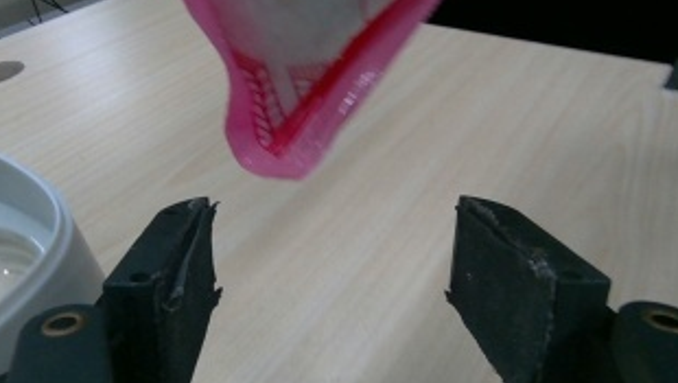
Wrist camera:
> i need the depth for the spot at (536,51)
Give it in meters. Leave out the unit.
0.369
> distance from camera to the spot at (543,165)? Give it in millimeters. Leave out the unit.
261
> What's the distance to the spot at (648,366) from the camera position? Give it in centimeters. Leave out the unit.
5.9
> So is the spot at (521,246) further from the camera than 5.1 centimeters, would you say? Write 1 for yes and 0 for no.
1
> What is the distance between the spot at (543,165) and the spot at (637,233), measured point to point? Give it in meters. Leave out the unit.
0.056
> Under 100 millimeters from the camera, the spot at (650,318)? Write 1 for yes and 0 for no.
1
